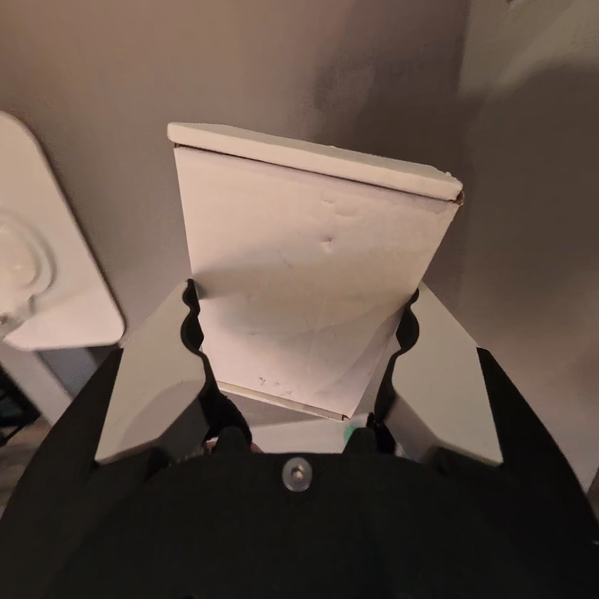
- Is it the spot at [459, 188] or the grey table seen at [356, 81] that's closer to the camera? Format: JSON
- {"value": "spot at [459, 188]"}
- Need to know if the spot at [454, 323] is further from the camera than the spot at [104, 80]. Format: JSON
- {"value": false}
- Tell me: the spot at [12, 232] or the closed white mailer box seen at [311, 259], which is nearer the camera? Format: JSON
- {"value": "closed white mailer box seen at [311, 259]"}
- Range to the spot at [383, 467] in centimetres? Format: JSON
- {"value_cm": 5.0}
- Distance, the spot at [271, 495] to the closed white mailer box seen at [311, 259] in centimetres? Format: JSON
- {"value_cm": 8.3}
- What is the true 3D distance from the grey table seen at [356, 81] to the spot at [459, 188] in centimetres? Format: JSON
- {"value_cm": 15.8}
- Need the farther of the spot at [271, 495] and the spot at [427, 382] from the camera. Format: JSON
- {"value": "spot at [427, 382]"}
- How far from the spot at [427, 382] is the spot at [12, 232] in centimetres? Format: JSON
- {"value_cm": 37.0}
